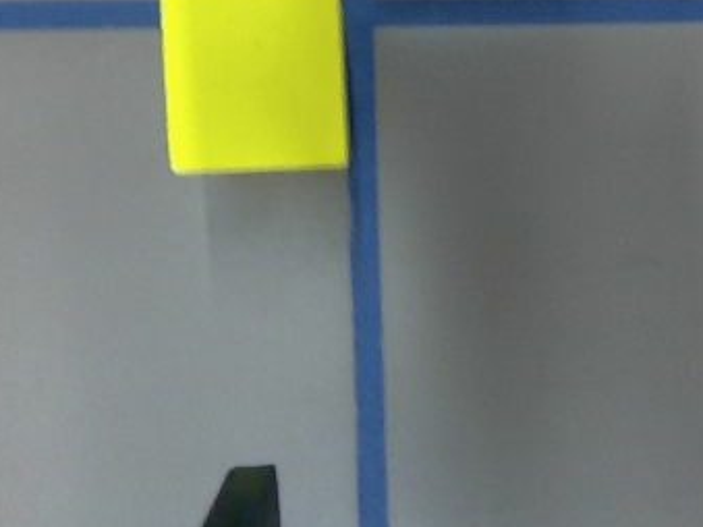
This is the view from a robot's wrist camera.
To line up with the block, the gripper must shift left.
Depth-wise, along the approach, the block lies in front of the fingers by 12 centimeters.
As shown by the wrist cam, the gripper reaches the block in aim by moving up.
